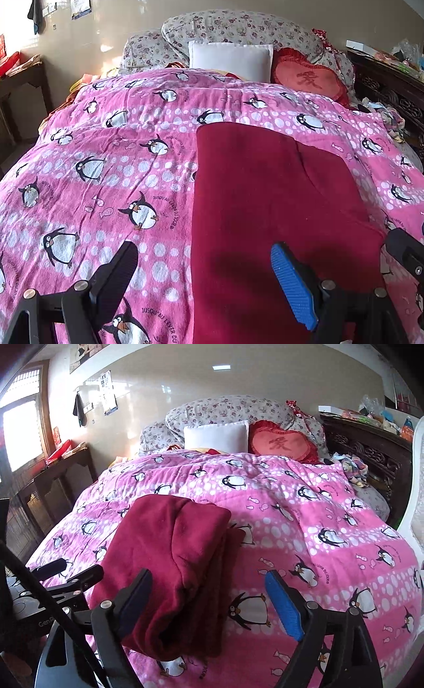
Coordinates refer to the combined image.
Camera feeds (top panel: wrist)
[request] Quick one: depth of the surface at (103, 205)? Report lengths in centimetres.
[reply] Maybe 23.4 centimetres.
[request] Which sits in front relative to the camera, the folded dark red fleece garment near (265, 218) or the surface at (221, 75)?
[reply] The folded dark red fleece garment near (265, 218) is in front.
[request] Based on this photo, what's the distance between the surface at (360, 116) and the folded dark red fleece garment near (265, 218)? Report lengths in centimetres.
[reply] 73.9 centimetres
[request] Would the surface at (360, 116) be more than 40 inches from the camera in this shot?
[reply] no
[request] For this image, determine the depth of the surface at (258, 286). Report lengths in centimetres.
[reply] 13.0 centimetres, roughly.
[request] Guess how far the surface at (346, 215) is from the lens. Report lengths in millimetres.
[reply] I'd say 153 millimetres.
